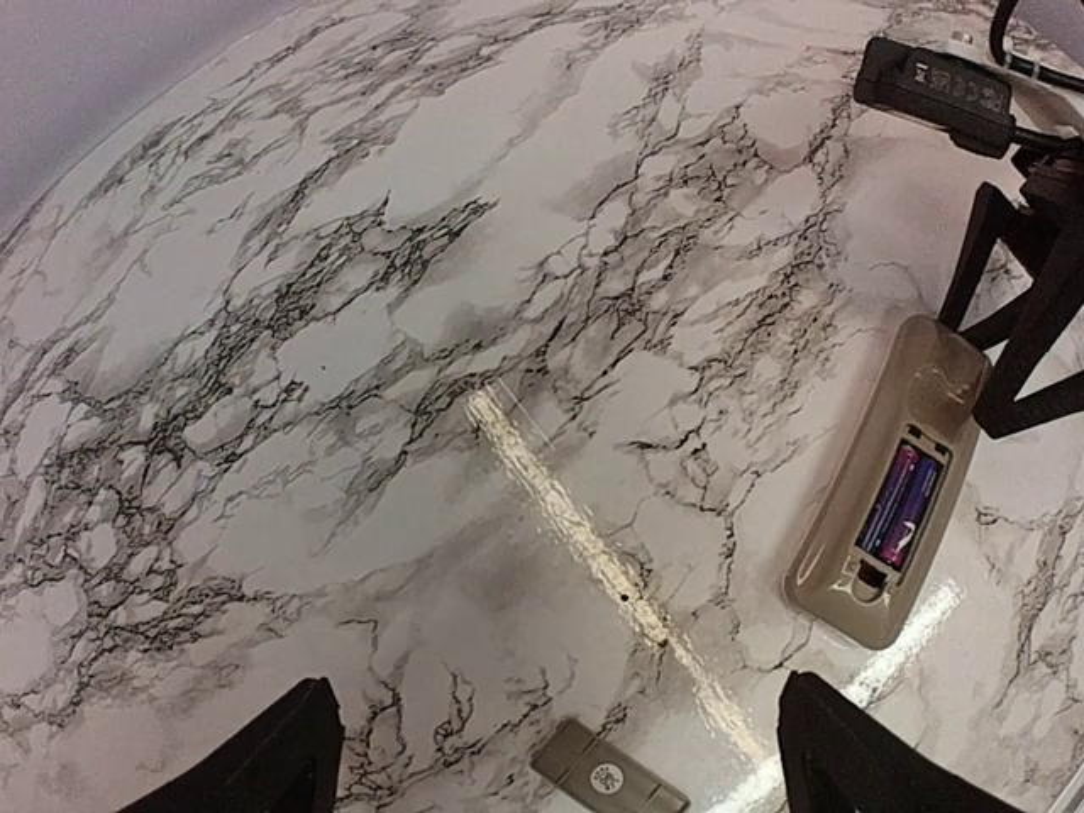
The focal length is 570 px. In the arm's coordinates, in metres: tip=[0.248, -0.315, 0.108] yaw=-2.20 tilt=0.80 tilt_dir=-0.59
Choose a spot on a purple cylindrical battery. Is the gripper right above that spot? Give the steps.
Purple cylindrical battery: pixel (901, 470)
Spot straight below the gripper: (572, 676)
Gap right in the picture ≈ 0.122 m
Gap up in the picture ≈ 0.062 m
Picture right, in the arm's axes = (cos(yaw), sin(yaw)) = (cos(-2.20), sin(-2.20)) = (-0.589, -0.808)
Picture up, in the arm's axes = (-sin(yaw), cos(yaw)) = (0.808, -0.589)
Move = gap right · picture right + gap up · picture up = 0.122 · (-0.589, -0.808) + 0.062 · (0.808, -0.589) = (-0.022, -0.135) m
Goal = tip + move = (0.248, -0.315) + (-0.022, -0.135) = (0.226, -0.450) m
Distance to move = √((-0.022)² + (-0.135)²) = 0.137 m
Lined up (within 0.02 m)? 0.137 ≥ 0.02, so no
